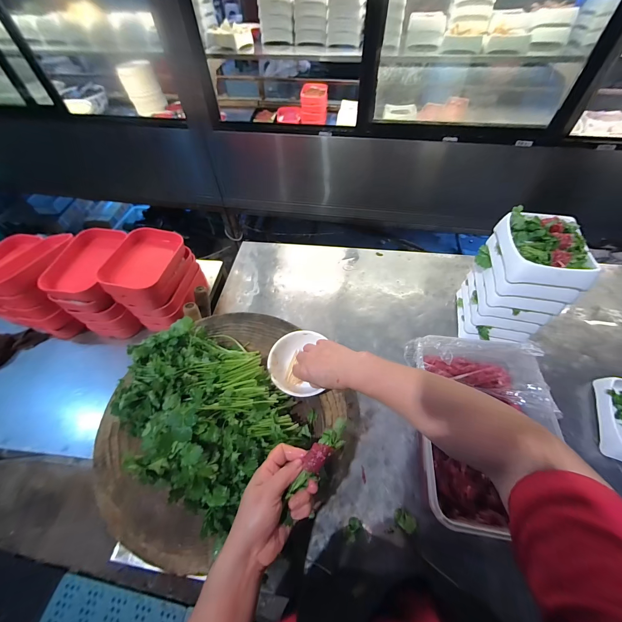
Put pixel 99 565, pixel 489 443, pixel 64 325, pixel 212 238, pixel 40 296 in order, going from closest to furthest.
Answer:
pixel 489 443 < pixel 40 296 < pixel 64 325 < pixel 99 565 < pixel 212 238

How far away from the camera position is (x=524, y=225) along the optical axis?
518 mm

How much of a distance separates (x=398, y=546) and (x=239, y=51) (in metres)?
1.53

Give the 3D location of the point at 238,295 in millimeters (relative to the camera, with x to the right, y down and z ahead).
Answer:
(-203, -43, 772)

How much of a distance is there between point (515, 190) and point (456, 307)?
46.09 inches

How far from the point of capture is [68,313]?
25.07 inches

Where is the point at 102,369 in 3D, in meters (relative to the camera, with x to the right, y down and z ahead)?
(-0.540, 0.151, 0.713)

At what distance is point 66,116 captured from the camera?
125.3 cm

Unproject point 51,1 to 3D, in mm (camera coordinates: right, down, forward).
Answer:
(-1220, -1454, 1293)

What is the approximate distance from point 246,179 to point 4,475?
1.71 metres

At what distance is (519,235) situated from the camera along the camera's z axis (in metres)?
0.52

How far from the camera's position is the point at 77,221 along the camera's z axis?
2178 mm

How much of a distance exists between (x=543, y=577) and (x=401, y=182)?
5.907 feet

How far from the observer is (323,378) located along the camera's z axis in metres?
0.41

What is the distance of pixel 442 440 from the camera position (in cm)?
30.9

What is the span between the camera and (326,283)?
0.79 metres

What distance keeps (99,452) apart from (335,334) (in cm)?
49.1

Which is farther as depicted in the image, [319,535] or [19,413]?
[19,413]

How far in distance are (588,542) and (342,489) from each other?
38.4 centimetres

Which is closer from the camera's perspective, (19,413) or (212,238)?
(19,413)

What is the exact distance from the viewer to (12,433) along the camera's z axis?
0.59m

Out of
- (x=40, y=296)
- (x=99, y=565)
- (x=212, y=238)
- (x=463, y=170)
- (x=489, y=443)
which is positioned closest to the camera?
(x=489, y=443)

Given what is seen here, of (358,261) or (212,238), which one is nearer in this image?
(358,261)
